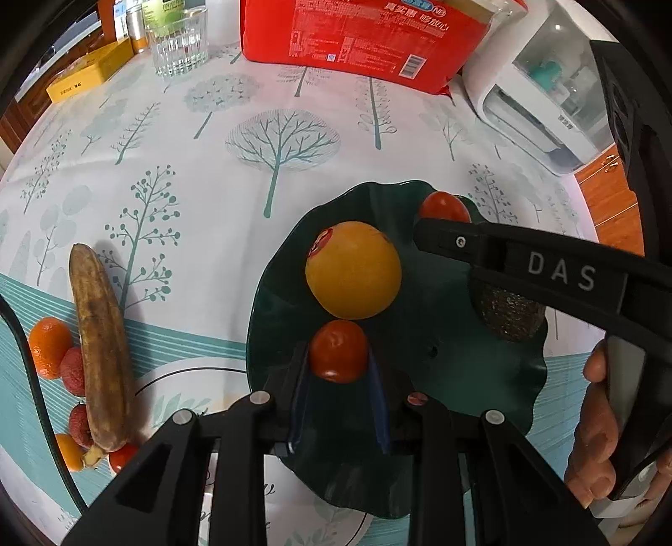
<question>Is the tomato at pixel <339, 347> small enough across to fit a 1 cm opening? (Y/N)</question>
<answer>N.</answer>
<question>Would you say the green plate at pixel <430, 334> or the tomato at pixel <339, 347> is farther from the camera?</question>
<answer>green plate</answer>
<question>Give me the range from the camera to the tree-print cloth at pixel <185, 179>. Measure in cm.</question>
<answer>17</answer>
